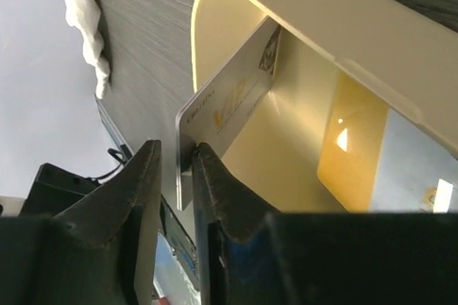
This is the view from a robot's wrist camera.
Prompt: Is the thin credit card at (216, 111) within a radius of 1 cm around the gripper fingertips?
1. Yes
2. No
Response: 2.

